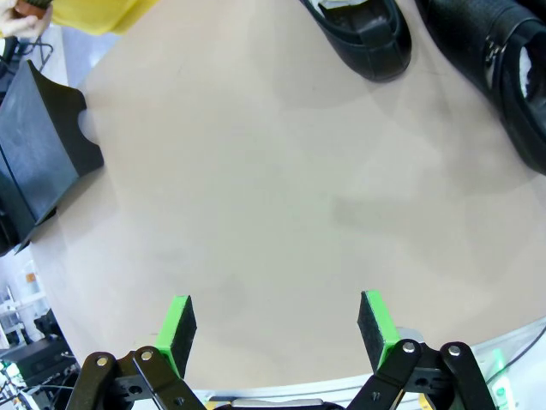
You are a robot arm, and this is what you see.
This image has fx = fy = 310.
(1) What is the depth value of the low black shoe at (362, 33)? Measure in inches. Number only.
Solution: 7.8
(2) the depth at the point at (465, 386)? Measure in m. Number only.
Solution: 0.065
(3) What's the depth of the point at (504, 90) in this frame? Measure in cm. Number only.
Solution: 18.8
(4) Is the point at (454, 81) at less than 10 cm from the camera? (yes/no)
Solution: no
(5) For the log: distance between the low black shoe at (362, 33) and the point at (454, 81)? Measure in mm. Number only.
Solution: 130
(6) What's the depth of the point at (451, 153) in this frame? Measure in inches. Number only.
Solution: 10.6
